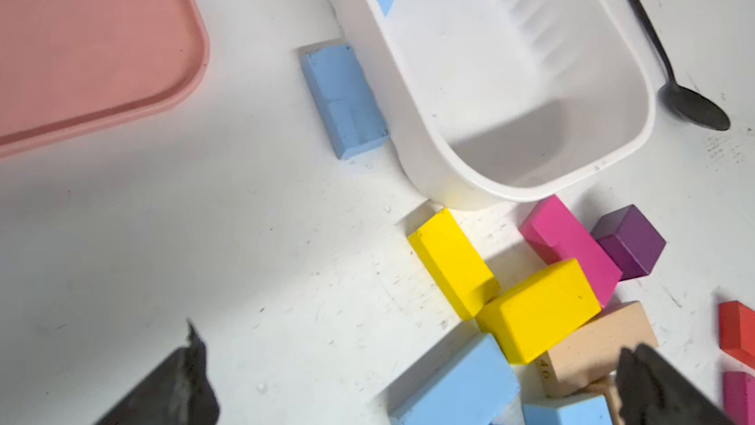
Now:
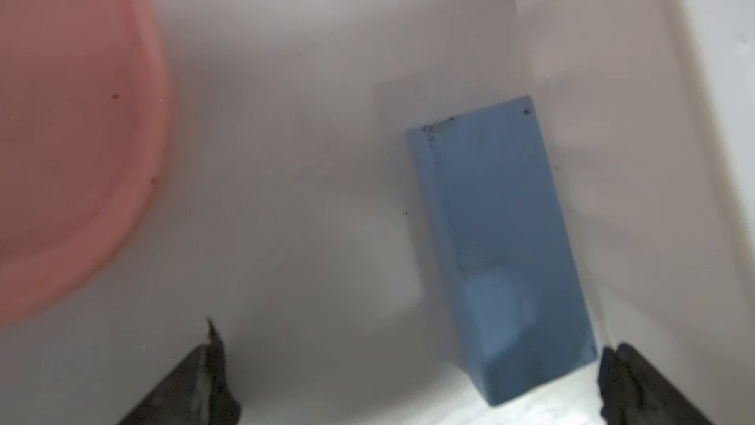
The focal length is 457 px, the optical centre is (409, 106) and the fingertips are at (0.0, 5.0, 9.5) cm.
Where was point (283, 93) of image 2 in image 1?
[247, 51]
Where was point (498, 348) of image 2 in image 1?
[344, 128]
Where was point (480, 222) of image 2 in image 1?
[332, 84]
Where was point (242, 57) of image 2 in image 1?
[230, 40]
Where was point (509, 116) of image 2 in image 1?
[340, 50]
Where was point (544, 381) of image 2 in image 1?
[365, 140]
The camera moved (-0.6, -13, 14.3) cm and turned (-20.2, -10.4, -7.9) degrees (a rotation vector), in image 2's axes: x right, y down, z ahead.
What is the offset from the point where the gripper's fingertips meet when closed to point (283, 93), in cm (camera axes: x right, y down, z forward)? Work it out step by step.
In image 1: (247, 51)
Lens distortion: small
With the camera's turn undone = (247, 51) rotated by (20.2, 10.4, 7.9) degrees = (344, -139)
Shift in y = -139 - 93 = -232 px
Pixels from centre = -139 - 106 = -245 px
Depth = (focal length × move down - pixels from centre × move ahead) / shift = (457 × (-13) - (-245) × 14.3) / (-232) = (-5941 - (-3503.5)) / (-232) = -2437.5 / (-232) = 10.5 cm
Right of the camera = (x - centre x) × depth / focal length = (283 - 409) × 10.5 / 457 = -2.9 cm
Down from the camera = (y - centre y) × depth / focal length = (93 - 106) × 10.5 / 457 = -0.3 cm
Offset = (right, down, depth) - fingertips = (-2.9, -0.3, 10.5) - (0.0, 5.0, 9.5) = (-2.9, -5.3, 1.0) cm
Between the fingers? no
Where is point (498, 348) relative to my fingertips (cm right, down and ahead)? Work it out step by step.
In image 1: (344, 128)
Lens distortion: small
With the camera's turn undone = (344, 128) rotated by (20.2, 10.4, 7.9) degrees = (436, -41)
Shift in y = -41 - 348 = -389 px
Pixels from centre = -41 - 106 = -147 px
Depth = (focal length × move down - pixels from centre × move ahead) / shift = (457 × (-13) - (-147) × 14.3) / (-389) = (-5941 - (-2102.1)) / (-389) = -3838.9 / (-389) = 9.9 cm
Right of the camera ≈ 1.9 cm
Down from the camera ≈ 4.9 cm
Offset = (right, down, depth) - fingertips = (1.9, 4.9, 9.9) - (0.0, 5.0, 9.5) = (1.9, -0.1, 0.4) cm
Between the fingers? yes
